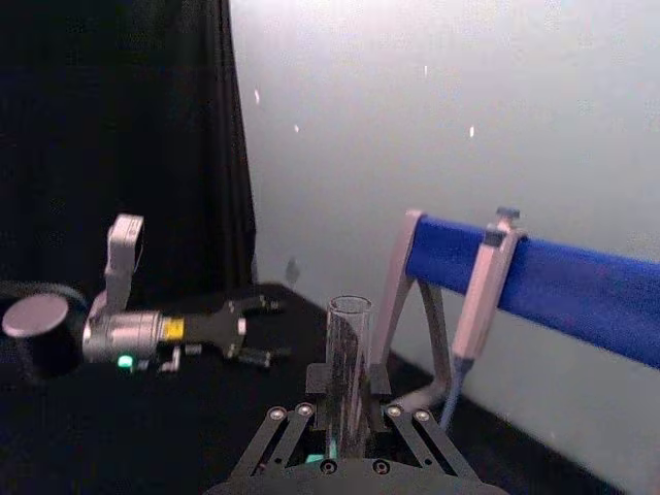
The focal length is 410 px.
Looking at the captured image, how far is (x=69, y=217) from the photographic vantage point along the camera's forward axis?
0.889 metres

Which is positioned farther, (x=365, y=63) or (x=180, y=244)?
(x=180, y=244)

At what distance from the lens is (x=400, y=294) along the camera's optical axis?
0.468 meters

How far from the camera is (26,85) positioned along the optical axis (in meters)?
0.807

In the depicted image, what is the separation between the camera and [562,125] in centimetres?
41.4

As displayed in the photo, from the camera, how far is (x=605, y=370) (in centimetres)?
41.8

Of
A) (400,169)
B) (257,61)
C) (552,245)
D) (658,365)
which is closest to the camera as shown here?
(658,365)

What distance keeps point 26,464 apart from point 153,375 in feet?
0.631

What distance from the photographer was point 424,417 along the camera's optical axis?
0.135 m

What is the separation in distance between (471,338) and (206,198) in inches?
33.55

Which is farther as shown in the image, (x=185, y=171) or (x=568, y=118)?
(x=185, y=171)

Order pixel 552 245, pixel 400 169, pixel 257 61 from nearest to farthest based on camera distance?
pixel 552 245 < pixel 400 169 < pixel 257 61

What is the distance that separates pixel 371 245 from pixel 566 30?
40.7 centimetres

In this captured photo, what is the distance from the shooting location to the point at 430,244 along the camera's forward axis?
43.9 cm

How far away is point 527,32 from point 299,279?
660mm

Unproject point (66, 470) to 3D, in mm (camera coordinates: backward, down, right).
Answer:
(-441, 244, -286)

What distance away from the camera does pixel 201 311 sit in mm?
867

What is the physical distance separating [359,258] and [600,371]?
40.7 cm

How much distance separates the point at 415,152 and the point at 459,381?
1.109 feet

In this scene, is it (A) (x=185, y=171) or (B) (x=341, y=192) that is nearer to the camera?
(B) (x=341, y=192)

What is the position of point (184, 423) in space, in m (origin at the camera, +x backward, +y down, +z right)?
(-0.519, 0.226, -0.185)

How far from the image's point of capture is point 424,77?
55.0 cm

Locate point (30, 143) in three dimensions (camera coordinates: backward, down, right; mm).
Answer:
(-828, -214, -612)
